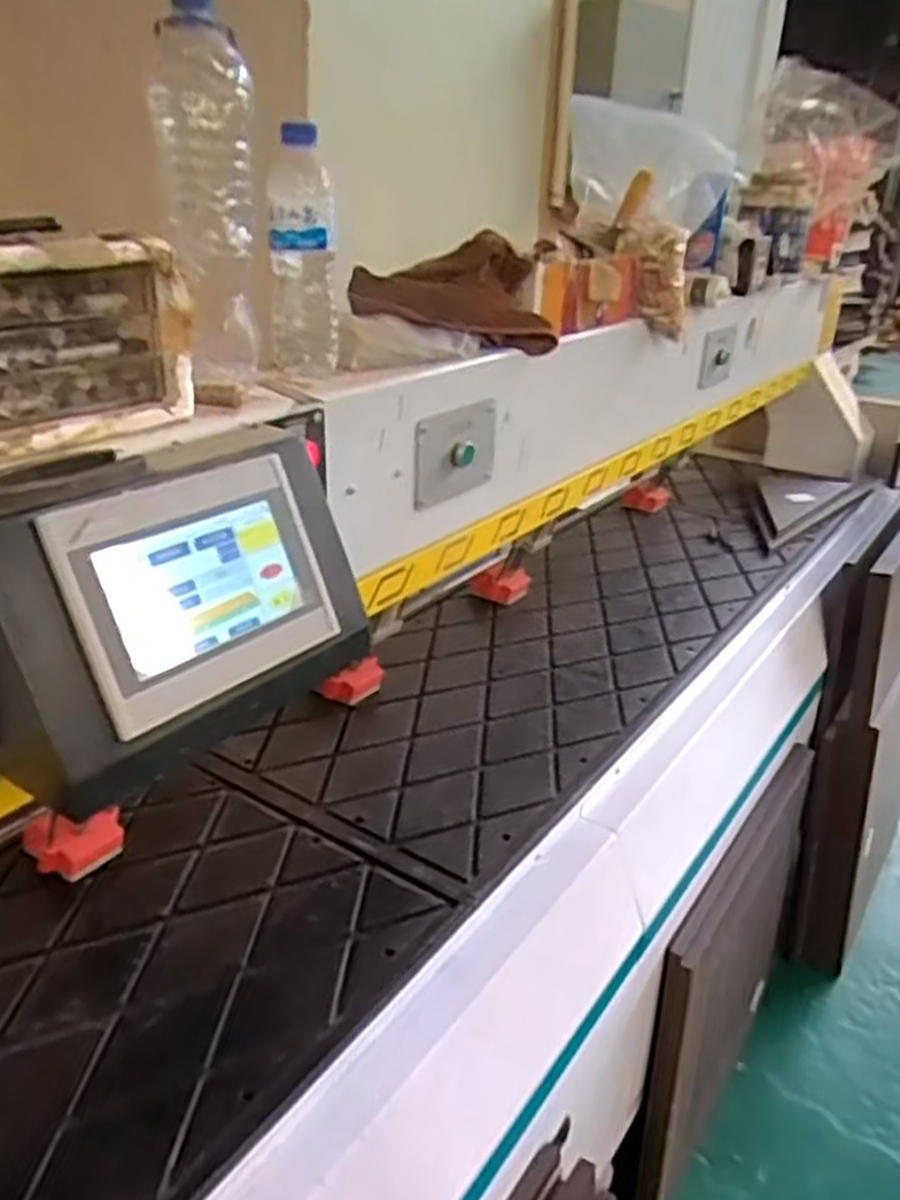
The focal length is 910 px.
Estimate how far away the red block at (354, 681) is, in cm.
121.9
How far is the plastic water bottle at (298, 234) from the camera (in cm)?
84.7
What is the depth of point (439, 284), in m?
0.978
